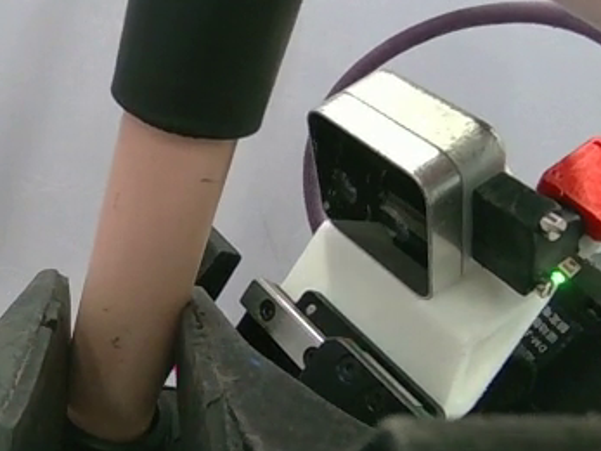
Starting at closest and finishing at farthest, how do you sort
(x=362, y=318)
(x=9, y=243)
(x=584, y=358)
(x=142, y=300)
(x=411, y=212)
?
(x=142, y=300) < (x=411, y=212) < (x=362, y=318) < (x=584, y=358) < (x=9, y=243)

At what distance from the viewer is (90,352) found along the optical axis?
0.125 meters

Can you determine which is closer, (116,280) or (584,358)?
(116,280)

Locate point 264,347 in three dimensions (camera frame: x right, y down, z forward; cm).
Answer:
(-1.1, 3.3, 20.7)

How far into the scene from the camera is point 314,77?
556 millimetres

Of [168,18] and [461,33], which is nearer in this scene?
[168,18]

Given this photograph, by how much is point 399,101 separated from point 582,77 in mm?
421

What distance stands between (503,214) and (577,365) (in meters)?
0.074

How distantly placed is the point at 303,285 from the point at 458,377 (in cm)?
4.9

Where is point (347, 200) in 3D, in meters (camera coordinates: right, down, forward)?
(0.011, -0.007, 0.200)

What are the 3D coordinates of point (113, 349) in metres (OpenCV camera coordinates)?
(-0.032, 0.021, 0.124)

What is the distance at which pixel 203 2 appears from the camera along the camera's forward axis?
9.8 centimetres

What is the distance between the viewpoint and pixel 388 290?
7.81 inches

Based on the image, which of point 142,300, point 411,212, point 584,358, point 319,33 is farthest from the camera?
point 319,33

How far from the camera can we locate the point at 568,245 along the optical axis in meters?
0.180

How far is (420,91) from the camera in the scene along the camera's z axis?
184mm

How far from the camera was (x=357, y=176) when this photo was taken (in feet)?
0.618

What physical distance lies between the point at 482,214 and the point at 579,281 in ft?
0.199

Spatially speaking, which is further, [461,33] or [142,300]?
[461,33]

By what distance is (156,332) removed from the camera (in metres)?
0.124

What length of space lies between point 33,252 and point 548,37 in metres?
0.423

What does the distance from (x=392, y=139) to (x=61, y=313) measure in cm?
8.8

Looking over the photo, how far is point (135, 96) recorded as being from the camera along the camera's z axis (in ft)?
0.342
